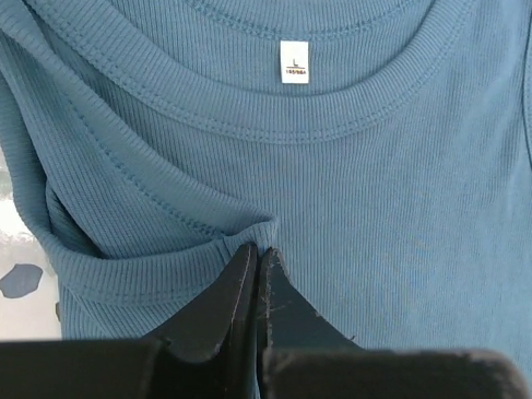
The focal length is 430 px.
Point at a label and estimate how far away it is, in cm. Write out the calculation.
Location: (294, 51)
Endpoints: (294, 42), (294, 83)
Size in pixels = 83 - 42 = 41 px
True size: about 1.6 cm
Distance from the camera = focal length * true size / size in pixels = 430 * 1.6 / 41 = 16.8 cm
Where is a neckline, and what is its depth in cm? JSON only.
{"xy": [69, 2], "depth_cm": 13.3}
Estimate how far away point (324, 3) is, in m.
0.169
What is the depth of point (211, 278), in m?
0.165
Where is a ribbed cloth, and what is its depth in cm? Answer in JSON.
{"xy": [423, 203], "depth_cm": 20.6}
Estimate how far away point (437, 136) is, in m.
0.200
